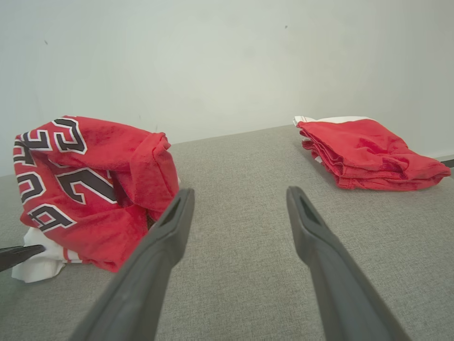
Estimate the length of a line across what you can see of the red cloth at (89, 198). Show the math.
True size ≈ 13.0 cm
Opposite edges: (78, 253), (106, 121)
Size in pixels = √((106 − 78)² + (253 − 121)²) = 135 px
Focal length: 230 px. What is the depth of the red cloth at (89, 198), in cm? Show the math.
Depth = focal length × true size / size in pixels = 230 × 13.0 / 135 = 22.1 cm
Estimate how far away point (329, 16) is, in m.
0.58
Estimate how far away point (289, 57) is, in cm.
61.5
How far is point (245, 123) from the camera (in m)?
0.69
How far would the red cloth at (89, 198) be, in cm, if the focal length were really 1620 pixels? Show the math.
Depth = focal length × true size / size in pixels = 1620 × 13.0 / 135 = 156.0 cm
